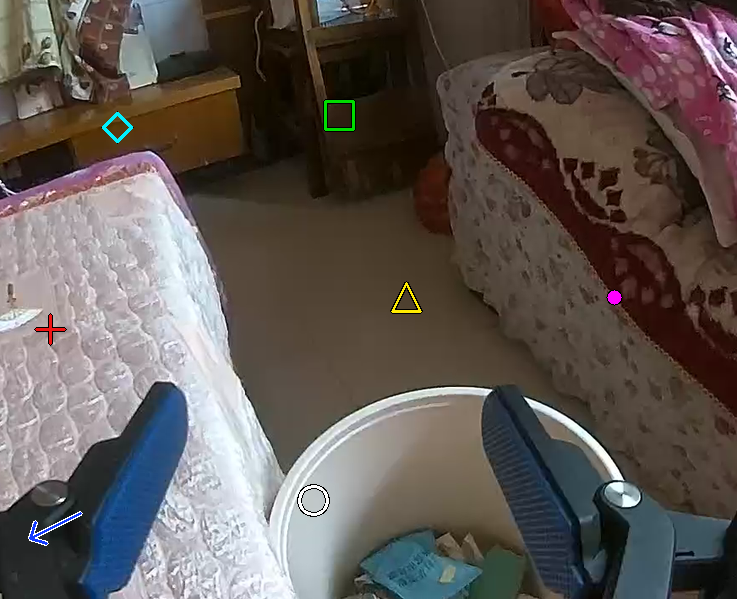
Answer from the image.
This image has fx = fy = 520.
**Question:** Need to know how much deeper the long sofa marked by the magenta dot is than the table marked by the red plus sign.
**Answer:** 6.7 inches

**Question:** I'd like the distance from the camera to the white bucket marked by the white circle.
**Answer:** 15.5 inches

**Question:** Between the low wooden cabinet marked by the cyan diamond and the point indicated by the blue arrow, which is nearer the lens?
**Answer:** The point indicated by the blue arrow

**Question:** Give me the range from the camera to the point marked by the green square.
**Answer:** 54.6 inches

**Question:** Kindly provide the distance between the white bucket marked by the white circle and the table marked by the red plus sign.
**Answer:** 11.0 inches

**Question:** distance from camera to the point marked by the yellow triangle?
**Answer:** 45.3 inches

